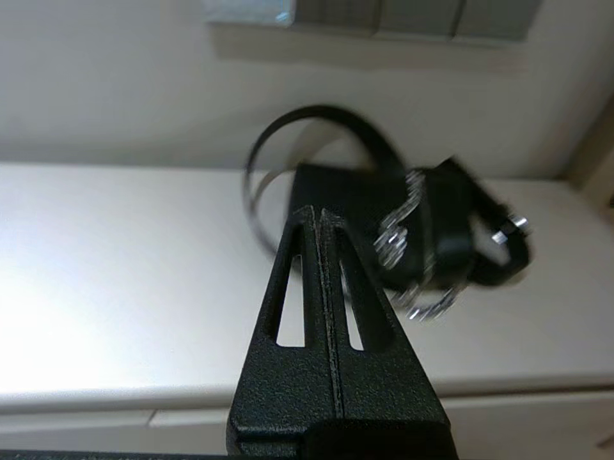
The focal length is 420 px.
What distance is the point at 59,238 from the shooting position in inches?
15.22

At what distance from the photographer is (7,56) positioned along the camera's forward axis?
1.332 feet

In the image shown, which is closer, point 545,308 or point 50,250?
point 50,250

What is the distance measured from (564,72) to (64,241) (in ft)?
1.881

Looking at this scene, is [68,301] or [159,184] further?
[159,184]

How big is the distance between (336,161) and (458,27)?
0.200 meters

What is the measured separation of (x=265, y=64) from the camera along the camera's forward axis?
447 mm

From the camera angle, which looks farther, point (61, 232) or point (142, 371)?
point (61, 232)

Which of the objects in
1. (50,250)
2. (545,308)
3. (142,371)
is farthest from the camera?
(545,308)

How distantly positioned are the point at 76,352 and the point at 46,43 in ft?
1.013

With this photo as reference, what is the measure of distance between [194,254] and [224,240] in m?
0.035

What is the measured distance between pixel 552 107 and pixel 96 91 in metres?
0.537

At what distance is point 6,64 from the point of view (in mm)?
412

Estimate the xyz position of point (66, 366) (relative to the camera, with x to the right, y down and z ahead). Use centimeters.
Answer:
(-18.3, 10.4, 30.3)

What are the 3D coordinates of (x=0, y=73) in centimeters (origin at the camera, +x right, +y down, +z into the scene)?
(-32.1, -16.4, 41.6)

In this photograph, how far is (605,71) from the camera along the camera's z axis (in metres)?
0.500

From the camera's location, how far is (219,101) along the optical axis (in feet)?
1.542

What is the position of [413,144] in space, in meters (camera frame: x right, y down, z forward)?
(0.136, -0.110, 0.543)

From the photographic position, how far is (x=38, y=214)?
40.4cm

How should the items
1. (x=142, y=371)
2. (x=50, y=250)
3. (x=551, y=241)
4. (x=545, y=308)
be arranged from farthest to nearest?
1. (x=551, y=241)
2. (x=545, y=308)
3. (x=50, y=250)
4. (x=142, y=371)

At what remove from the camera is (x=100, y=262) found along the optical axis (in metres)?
0.375

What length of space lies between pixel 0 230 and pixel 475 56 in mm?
525

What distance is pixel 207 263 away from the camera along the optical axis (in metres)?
0.391
